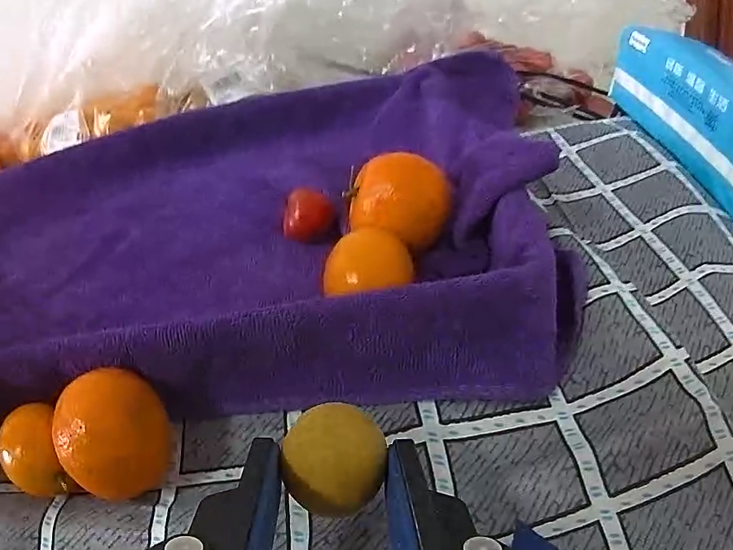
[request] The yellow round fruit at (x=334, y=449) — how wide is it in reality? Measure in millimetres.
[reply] 23 mm.
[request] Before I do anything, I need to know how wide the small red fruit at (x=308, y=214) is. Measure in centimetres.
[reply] 2.2 cm.
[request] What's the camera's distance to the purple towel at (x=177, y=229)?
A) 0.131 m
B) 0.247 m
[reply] B) 0.247 m
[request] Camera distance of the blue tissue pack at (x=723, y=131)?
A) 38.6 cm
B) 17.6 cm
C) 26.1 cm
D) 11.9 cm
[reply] B) 17.6 cm
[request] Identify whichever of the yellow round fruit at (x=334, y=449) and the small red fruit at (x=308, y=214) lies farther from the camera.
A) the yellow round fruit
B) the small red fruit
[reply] B) the small red fruit
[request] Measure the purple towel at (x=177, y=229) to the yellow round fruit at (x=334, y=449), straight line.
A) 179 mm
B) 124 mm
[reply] A) 179 mm
